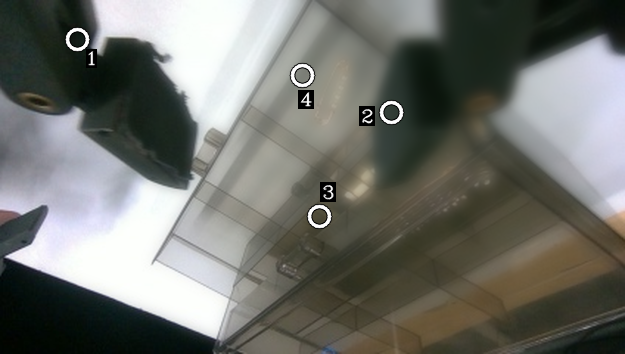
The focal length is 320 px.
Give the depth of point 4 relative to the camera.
Approximately 203 mm.
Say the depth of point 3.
Approximately 193 mm.
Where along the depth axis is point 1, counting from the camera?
Approximately 63 mm.
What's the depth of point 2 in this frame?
Approximately 82 mm.
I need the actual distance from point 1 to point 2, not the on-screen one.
Approximately 70 mm.
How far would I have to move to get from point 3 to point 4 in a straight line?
Approximately 89 mm.
